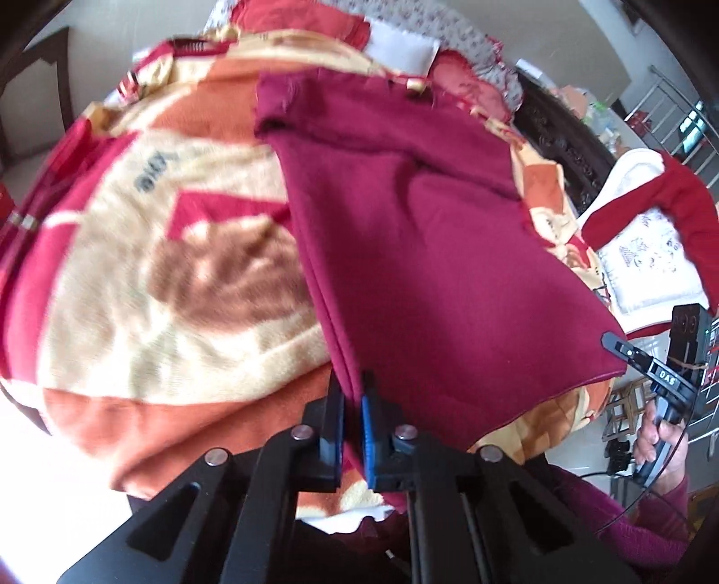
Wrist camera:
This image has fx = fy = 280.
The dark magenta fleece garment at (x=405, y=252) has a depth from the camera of 22.7 cm.
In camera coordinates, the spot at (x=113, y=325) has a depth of 12.8 cm.
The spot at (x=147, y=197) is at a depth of 17.2 cm.
